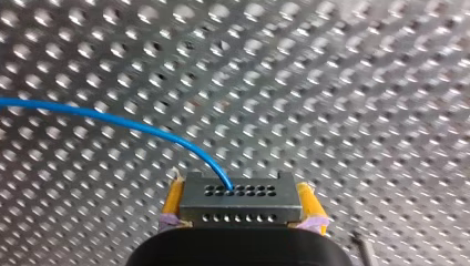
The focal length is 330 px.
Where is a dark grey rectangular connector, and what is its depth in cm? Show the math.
Position in the image: (262, 203)
Endpoints: (182, 200), (298, 198)
Size in the image = √((298 - 182)² + (200 - 198)²) = 116 px
Real size ≈ 3.9 cm
Depth = focal length × real size / size in the image = 330 × 3.9 / 116 = 11.1 cm
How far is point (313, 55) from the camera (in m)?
0.20
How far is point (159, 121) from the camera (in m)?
0.23
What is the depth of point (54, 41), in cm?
20.0
